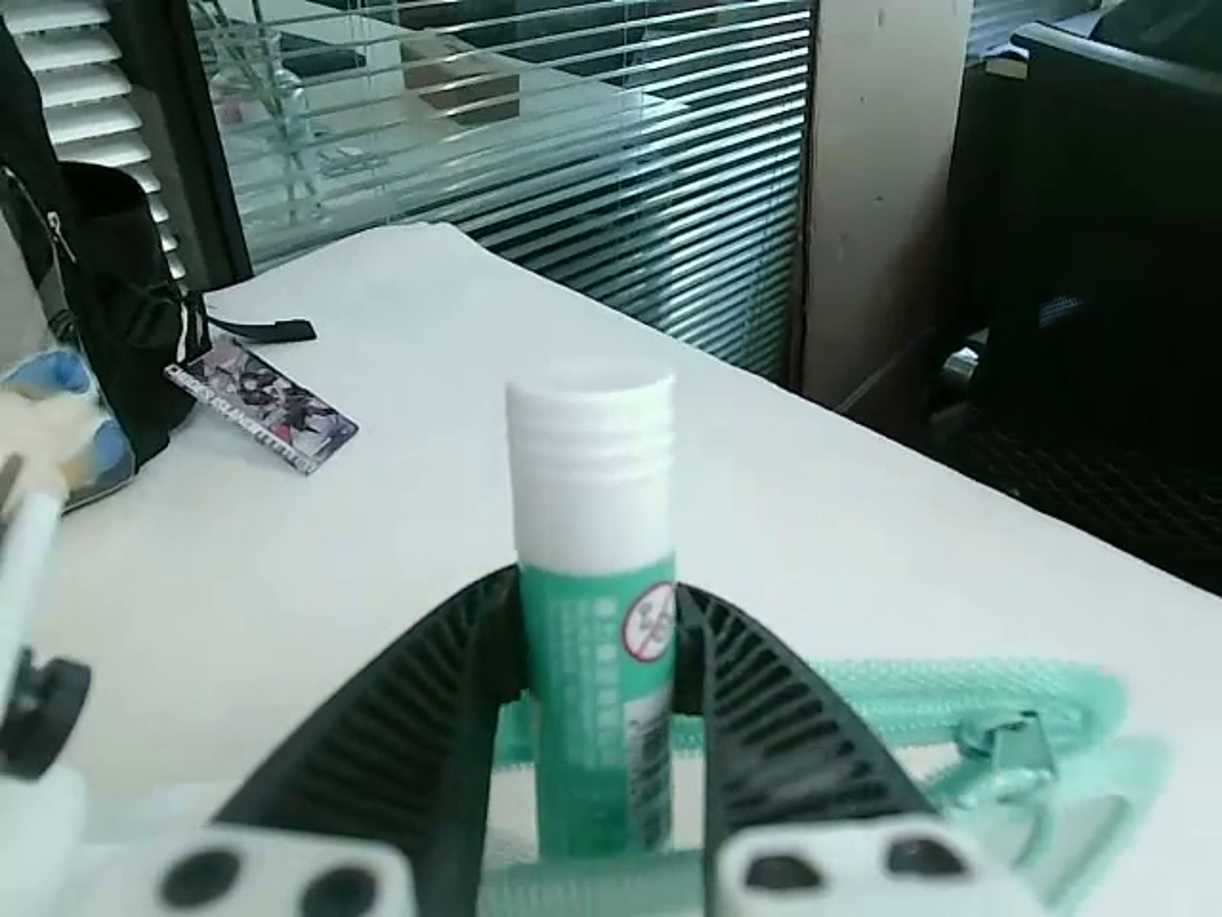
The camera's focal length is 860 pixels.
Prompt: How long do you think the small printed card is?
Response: 10.1 cm

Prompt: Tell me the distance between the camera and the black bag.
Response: 43.8 cm

